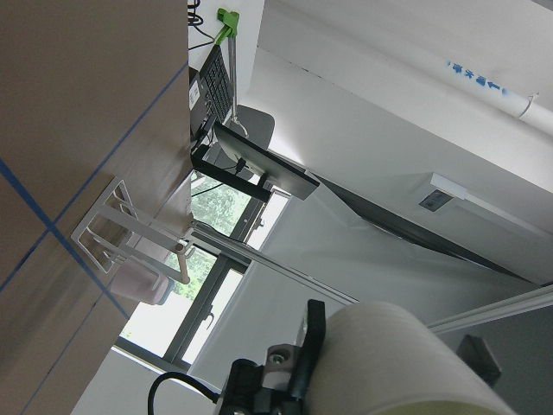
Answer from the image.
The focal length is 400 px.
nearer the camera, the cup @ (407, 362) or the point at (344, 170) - the cup @ (407, 362)
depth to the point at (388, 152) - 258.6 centimetres
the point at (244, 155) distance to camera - 114.3 centimetres
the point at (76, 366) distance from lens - 101.4 centimetres
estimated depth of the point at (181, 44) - 71.6 centimetres
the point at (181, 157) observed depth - 102.4 centimetres
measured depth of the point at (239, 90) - 168.1 centimetres
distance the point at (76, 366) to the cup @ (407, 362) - 105.5 centimetres
